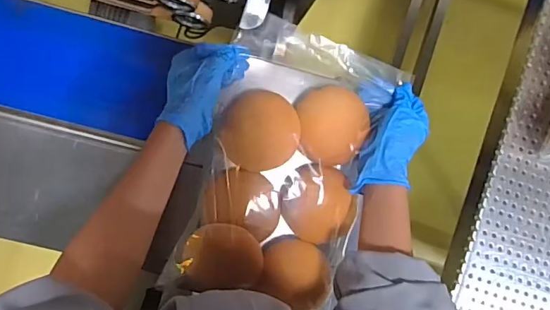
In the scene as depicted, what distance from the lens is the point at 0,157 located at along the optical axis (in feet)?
1.759

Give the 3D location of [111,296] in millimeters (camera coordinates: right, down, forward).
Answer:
(-137, 118, 366)

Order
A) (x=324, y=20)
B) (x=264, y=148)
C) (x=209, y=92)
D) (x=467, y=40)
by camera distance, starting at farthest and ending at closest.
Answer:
(x=324, y=20), (x=467, y=40), (x=264, y=148), (x=209, y=92)

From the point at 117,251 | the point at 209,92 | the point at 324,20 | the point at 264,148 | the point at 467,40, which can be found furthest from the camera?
the point at 324,20

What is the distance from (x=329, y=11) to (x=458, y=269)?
0.992 m

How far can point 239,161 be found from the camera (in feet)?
1.740

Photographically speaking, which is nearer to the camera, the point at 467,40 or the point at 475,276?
the point at 475,276

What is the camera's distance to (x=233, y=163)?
52.8 cm

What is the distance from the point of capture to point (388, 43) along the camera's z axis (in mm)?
1526

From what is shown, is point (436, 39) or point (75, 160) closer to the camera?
point (75, 160)

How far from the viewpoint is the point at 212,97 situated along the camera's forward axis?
0.480 meters

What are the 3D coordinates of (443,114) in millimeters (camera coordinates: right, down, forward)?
(457, -111, 1248)

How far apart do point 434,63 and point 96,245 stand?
1110 mm

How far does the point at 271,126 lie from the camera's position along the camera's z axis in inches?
20.98

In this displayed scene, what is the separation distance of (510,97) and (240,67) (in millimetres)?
343

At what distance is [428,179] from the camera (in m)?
1.281

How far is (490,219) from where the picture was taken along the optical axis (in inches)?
22.52

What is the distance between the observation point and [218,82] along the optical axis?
19.10 inches

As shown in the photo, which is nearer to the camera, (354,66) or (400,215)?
(400,215)

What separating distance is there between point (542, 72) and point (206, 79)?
16.52 inches

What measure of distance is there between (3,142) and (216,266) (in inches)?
11.98

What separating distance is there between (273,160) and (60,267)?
0.263m

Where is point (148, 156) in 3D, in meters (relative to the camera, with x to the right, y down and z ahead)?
(-0.123, 0.001, 0.428)
